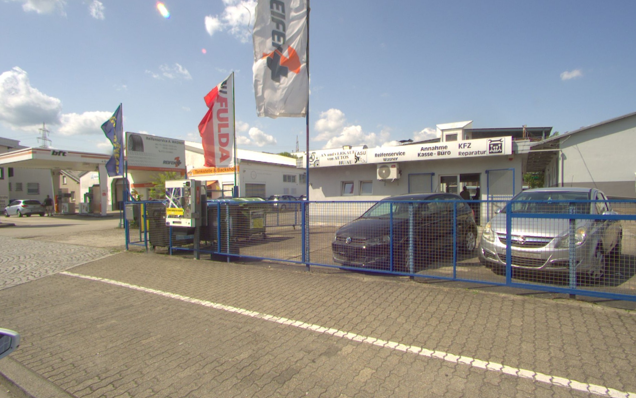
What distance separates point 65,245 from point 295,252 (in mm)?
7316

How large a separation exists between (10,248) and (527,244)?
13.4 m

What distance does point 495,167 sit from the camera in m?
12.9

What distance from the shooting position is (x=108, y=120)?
17.3 metres

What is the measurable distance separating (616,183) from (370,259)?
1172 inches

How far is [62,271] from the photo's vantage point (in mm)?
6941

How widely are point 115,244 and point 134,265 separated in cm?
449

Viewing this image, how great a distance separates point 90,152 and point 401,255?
1145 inches

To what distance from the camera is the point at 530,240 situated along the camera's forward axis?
14.6 feet

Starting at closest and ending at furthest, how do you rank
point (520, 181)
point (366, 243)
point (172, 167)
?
point (366, 243)
point (172, 167)
point (520, 181)

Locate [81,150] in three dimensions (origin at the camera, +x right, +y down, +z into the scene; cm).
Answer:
(-1846, -362, 2655)

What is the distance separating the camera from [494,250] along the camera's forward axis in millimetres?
5564

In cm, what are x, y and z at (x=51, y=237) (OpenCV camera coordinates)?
(-1006, 141, 1282)

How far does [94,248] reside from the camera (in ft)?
32.2

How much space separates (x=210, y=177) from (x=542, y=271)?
30.5 meters

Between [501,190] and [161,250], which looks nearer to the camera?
[161,250]

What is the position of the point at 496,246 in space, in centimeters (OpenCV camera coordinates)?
(292, 75, 550)

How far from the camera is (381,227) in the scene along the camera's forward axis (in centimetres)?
549

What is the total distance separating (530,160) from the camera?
45.3ft

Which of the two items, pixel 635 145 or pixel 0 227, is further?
pixel 635 145

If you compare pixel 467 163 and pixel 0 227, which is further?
pixel 0 227

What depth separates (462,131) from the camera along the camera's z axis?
72.5 meters

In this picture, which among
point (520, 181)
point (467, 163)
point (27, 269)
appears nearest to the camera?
point (27, 269)
